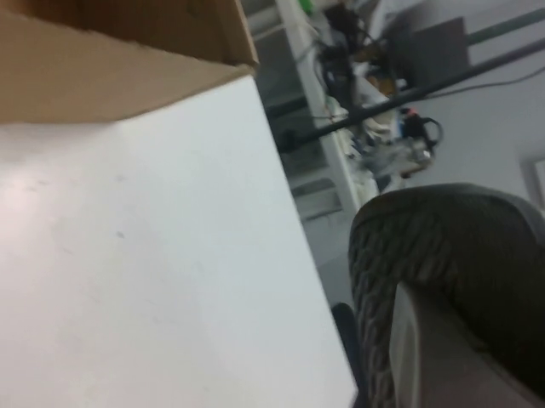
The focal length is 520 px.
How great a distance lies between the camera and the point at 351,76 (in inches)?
59.38

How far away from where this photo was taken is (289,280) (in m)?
0.669

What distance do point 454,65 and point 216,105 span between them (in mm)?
1506

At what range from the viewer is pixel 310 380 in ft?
2.077

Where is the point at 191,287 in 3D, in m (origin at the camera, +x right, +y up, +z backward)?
(-0.068, -0.063, -0.448)

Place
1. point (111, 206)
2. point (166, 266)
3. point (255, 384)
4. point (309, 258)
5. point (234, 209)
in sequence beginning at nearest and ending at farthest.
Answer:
point (111, 206)
point (166, 266)
point (255, 384)
point (234, 209)
point (309, 258)

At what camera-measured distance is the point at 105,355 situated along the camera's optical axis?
33.5 cm

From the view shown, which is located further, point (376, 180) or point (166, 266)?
point (376, 180)

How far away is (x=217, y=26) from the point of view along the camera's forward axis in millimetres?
373

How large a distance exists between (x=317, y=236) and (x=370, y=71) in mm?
780

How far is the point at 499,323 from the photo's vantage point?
0.332ft

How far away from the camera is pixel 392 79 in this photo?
193.7 centimetres

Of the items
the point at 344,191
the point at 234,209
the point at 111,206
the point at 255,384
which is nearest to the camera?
the point at 111,206

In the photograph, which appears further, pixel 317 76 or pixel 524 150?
pixel 524 150

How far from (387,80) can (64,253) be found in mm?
1793

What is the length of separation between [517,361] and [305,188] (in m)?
2.147

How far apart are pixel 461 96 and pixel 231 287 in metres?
2.282

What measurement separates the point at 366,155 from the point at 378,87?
64.6 cm

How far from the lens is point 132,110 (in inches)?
14.83

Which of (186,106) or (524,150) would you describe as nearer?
(186,106)

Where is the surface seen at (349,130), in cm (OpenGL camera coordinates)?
(21.6, 23.0, -139.4)

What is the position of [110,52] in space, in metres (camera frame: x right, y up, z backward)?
(-0.070, 0.072, -0.229)

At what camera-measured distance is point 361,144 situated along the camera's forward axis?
146.9cm
